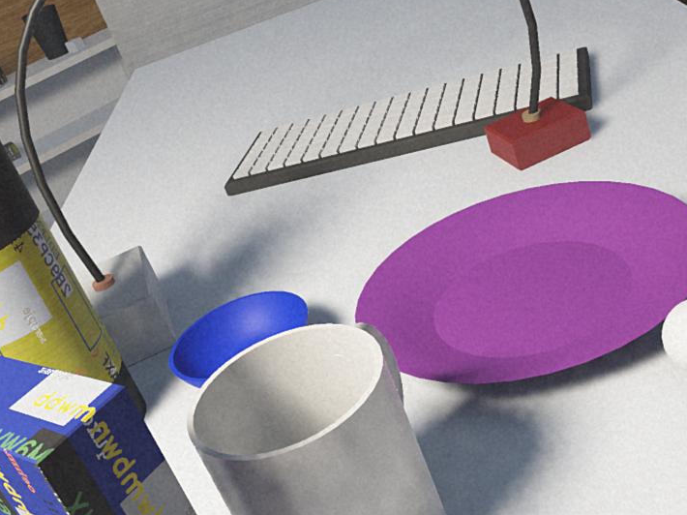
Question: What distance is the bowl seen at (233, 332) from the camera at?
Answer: 66.3 cm

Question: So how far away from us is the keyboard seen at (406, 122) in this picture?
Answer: 89.1 cm

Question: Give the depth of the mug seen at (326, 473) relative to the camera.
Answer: 37.8 cm

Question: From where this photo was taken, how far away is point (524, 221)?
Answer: 65.8 cm

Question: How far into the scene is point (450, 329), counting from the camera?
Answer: 58.7 cm

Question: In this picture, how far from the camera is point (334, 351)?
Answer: 44.8 cm

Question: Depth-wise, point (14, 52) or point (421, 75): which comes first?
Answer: point (421, 75)

